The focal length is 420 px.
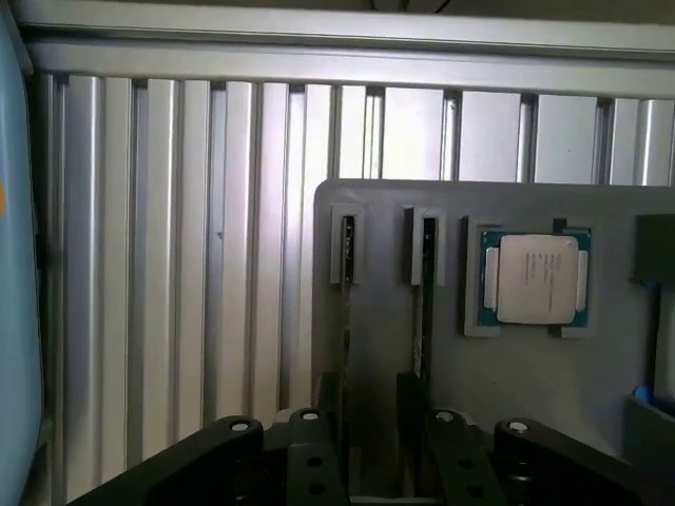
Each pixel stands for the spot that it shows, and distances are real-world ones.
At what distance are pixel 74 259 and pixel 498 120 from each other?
23.1cm

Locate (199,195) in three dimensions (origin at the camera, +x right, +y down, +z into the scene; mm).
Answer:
(-71, -32, 215)

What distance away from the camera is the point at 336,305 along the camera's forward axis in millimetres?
208

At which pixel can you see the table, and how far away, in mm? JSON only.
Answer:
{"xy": [159, 265], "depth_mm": 215}

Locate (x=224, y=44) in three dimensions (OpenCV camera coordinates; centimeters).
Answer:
(-5.8, -11.0, 21.2)

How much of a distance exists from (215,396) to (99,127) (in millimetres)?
153

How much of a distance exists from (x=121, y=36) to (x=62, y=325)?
0.505 ft

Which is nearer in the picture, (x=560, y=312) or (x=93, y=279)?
(x=560, y=312)

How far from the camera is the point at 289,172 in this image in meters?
0.21

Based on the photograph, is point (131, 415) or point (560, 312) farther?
point (131, 415)

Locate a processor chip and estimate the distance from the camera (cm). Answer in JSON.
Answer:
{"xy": [533, 276], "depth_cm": 19.4}

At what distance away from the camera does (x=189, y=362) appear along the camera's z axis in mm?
218

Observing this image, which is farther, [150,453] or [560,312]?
[150,453]

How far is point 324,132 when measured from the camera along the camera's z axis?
21.3 cm

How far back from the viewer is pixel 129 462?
219 mm

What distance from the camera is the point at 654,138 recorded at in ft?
0.70

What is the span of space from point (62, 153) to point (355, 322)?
0.17 meters

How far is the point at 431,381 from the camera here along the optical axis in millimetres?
210

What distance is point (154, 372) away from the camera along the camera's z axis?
21.7cm

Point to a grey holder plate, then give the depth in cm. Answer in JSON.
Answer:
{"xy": [401, 211], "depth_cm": 20.6}
